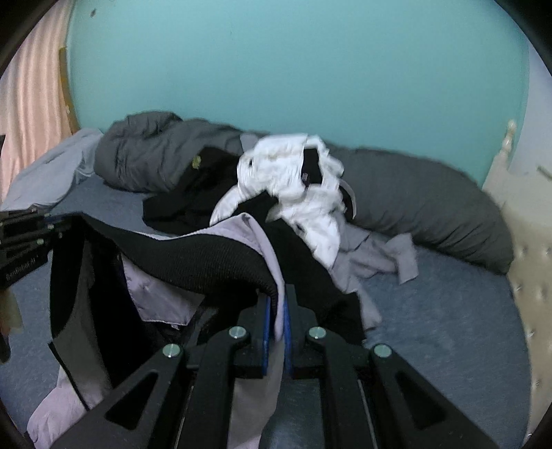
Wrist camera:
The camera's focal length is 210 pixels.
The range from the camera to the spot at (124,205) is 608 mm.
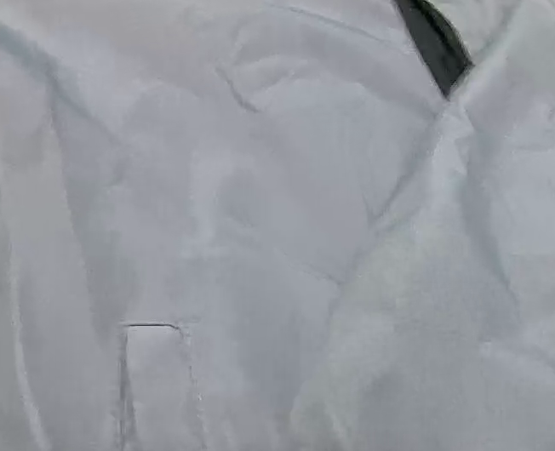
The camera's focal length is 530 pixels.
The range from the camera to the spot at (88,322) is 129 mm.
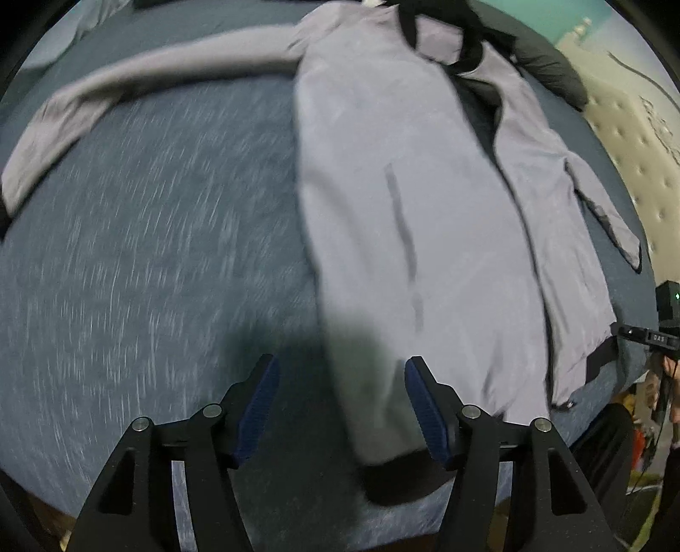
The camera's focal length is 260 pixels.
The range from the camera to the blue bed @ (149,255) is 142 mm.
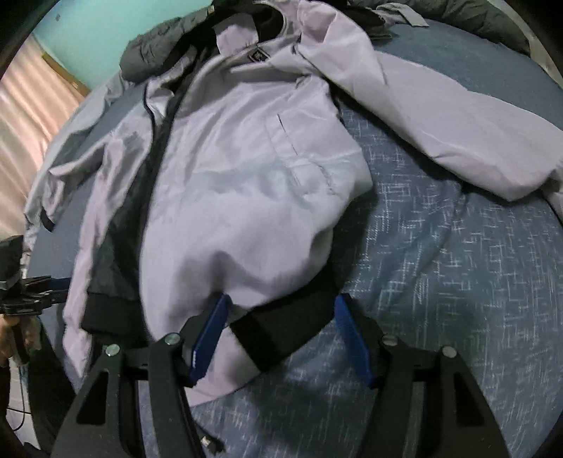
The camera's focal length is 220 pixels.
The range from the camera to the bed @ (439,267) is 111 mm.
